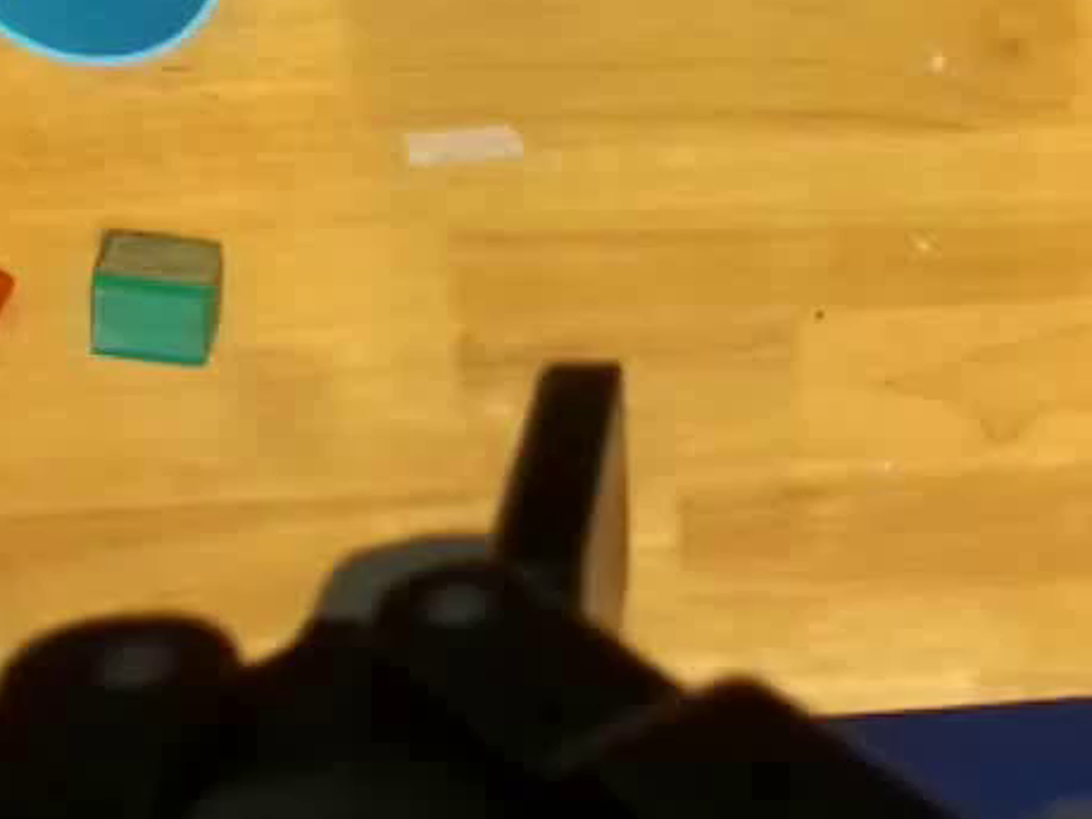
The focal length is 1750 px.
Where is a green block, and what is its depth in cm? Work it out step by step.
Position in the image: (151, 270)
Endpoints: (94, 291), (219, 305)
Size in the image = √((219 - 94)² + (305 - 291)²) = 126 px
Actual size ≈ 4.1 cm
Depth = focal length × actual size / size in the image = 1750 × 4.1 / 126 = 56.9 cm
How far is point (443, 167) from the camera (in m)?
0.597
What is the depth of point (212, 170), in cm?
59.1
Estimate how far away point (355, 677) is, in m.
0.112
